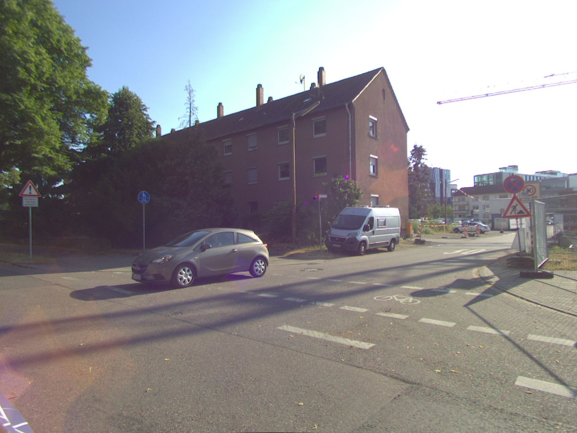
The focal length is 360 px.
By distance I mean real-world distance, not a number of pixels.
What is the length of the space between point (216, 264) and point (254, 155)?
21329 mm

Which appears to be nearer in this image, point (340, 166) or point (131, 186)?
point (131, 186)

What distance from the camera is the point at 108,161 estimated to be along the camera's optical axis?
2666 centimetres

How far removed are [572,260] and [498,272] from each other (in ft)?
16.0

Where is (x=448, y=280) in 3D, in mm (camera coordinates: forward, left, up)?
(9575, -4192, -1616)

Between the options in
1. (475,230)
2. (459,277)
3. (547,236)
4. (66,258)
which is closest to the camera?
(459,277)

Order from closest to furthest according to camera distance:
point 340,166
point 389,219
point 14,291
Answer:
point 14,291, point 389,219, point 340,166

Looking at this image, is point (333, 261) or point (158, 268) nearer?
point (158, 268)

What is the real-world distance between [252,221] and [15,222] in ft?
114

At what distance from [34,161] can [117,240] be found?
6593 millimetres

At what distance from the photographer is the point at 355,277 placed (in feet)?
34.2

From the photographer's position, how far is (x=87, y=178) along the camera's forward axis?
26948mm

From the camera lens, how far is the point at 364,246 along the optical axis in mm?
18628

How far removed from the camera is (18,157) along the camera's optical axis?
20560mm

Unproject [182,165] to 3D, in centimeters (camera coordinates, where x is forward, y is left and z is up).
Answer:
(2004, 596, 277)

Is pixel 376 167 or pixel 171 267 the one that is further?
pixel 376 167

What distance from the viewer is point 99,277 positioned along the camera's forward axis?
34.8ft

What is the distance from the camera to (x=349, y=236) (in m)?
18.2

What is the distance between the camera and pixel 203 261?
921 centimetres

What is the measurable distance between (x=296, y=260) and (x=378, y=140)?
14732 mm

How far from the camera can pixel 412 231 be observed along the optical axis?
30434 mm

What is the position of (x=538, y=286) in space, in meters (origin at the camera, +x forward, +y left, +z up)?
(8.30, -5.62, -1.53)

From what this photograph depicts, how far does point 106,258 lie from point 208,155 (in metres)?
8.50
